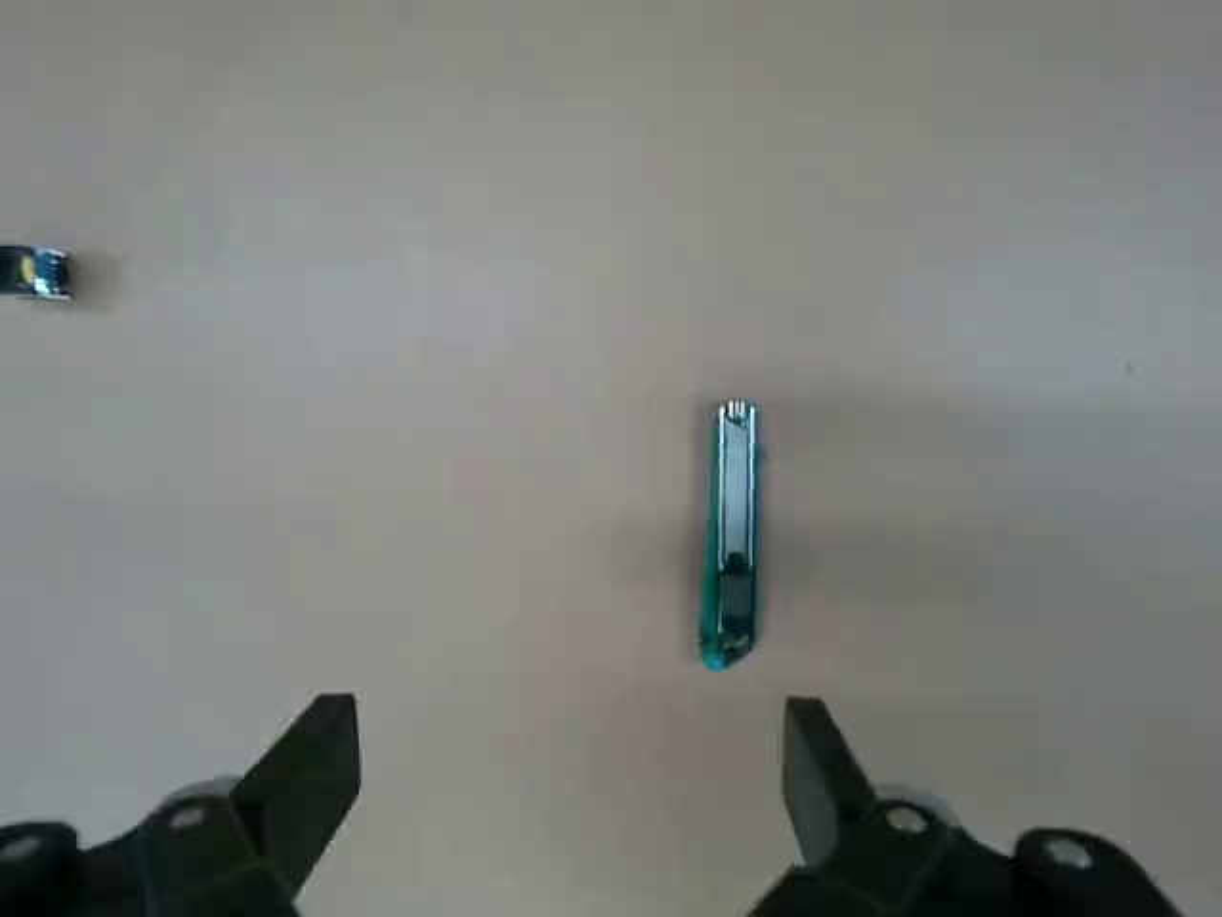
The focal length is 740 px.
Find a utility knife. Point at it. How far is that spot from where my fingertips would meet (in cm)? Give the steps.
Where the fingertips would meet: pixel (575, 709), depth ≈ 15.6 cm
Utility knife: pixel (736, 537), depth ≈ 45.7 cm
Forward = object depth − fingertip depth = 45.7 − 15.6 = 30.1 cm
Right of the fingertips ≈ 8.3 cm
Down from the fingertips ≈ -0.8 cm
Distance = √(forward² + right² + down²) = √(30.1² + 8.3² + (-0.8)²) = 31.2 cm
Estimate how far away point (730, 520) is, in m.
0.455
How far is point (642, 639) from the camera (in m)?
0.484
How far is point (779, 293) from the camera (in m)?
0.449
